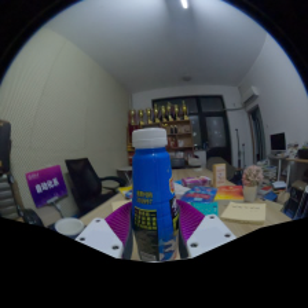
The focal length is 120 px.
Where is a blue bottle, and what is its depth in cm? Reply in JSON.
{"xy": [151, 192], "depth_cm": 9.5}
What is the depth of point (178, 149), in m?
3.307
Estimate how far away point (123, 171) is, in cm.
282.2
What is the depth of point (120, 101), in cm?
300.6
